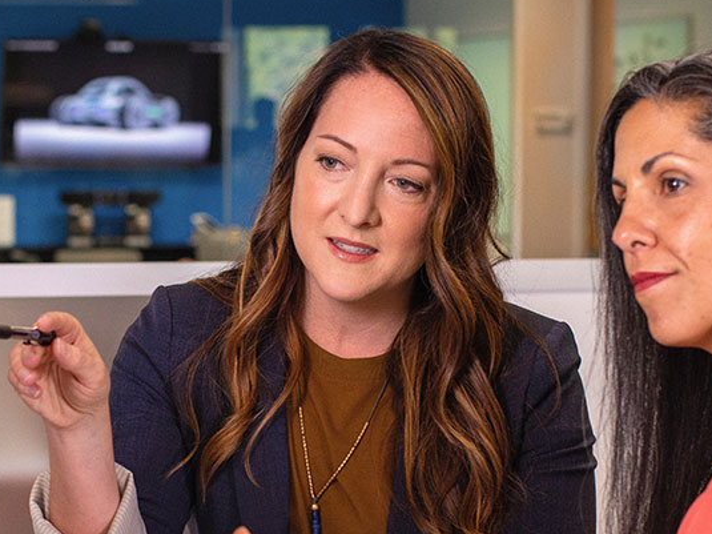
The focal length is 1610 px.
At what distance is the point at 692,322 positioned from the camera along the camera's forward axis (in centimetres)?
134

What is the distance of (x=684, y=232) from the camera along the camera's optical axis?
133 cm

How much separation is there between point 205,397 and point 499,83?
6.13 metres

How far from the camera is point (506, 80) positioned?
25.8 feet

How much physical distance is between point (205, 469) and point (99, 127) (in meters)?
6.14

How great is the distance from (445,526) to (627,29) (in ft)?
21.3

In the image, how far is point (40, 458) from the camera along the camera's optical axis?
9.49 ft

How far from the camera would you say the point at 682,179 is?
4.38 ft

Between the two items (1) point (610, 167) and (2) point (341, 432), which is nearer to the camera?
(1) point (610, 167)

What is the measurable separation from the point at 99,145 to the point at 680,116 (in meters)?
6.73

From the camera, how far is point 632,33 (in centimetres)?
804

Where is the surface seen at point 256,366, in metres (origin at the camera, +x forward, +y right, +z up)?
(1.90, -0.12, -0.12)

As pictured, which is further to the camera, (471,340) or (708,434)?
(471,340)

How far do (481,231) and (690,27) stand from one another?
646cm

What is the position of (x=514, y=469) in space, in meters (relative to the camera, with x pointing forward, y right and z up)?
(1.88, 0.18, -0.24)

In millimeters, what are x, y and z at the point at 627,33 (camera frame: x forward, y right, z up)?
(8031, 1316, 1129)

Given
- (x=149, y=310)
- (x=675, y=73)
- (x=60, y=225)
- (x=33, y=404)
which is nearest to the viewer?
(x=675, y=73)

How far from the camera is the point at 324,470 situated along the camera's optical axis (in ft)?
6.21

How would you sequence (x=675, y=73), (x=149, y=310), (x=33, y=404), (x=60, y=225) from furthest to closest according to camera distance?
(x=60, y=225) > (x=149, y=310) > (x=33, y=404) > (x=675, y=73)

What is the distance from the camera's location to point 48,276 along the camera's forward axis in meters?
2.86

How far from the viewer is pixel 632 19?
8.01 metres

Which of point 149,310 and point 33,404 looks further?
point 149,310

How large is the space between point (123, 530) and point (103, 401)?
0.15 meters
